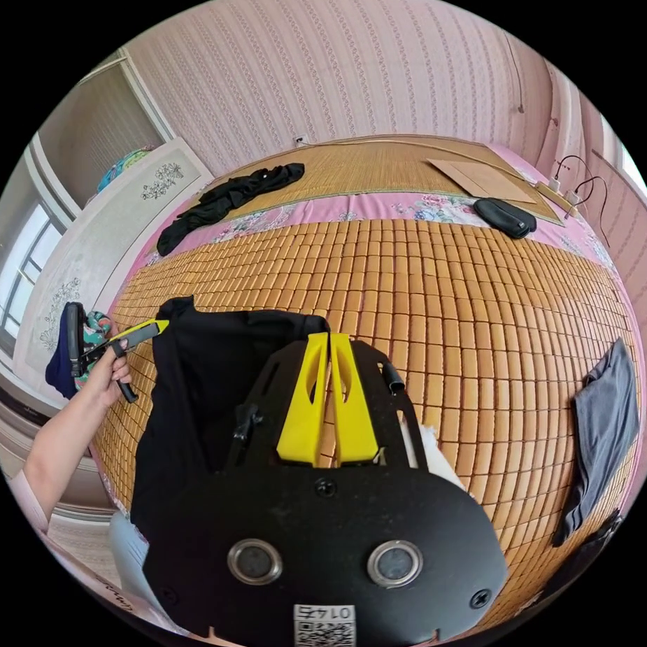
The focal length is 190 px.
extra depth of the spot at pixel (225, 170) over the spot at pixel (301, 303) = 93 cm.
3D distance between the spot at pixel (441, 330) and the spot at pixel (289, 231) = 43 cm.
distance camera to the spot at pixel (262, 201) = 67 cm.
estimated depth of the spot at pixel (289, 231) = 48 cm.
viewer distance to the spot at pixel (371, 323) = 30 cm.
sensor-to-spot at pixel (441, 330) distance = 26 cm.
